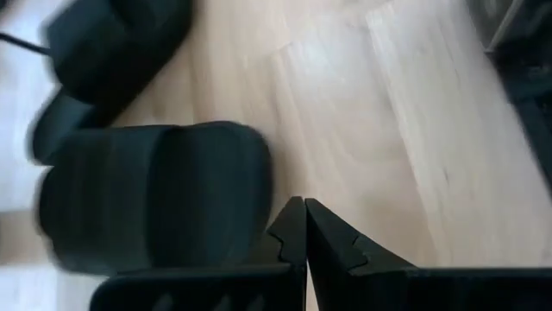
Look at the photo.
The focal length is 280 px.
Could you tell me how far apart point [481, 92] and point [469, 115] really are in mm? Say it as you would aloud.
eleven millimetres

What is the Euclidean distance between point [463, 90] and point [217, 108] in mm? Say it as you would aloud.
one hundred fifty-four millimetres

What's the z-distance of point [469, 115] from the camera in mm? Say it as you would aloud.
one hundred twenty-five millimetres

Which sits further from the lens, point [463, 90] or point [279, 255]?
point [463, 90]

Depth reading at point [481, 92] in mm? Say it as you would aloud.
one hundred twenty-three millimetres

